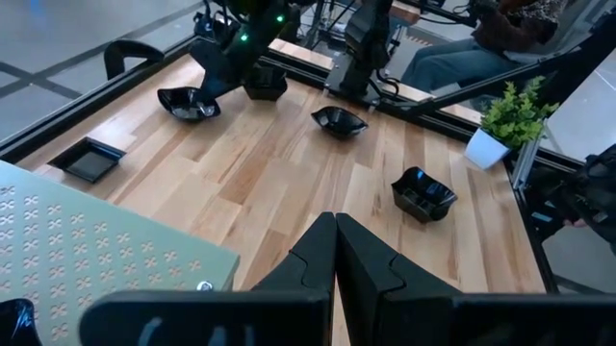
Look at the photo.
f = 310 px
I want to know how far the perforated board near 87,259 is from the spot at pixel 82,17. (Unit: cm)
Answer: 299.4
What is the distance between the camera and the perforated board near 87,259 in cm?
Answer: 17.8
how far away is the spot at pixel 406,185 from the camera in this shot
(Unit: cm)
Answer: 49.3
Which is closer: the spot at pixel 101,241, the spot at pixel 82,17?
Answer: spot at pixel 101,241
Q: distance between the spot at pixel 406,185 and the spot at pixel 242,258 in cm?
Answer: 27.6
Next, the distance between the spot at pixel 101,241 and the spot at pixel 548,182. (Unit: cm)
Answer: 81.5
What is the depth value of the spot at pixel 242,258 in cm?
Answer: 36.9
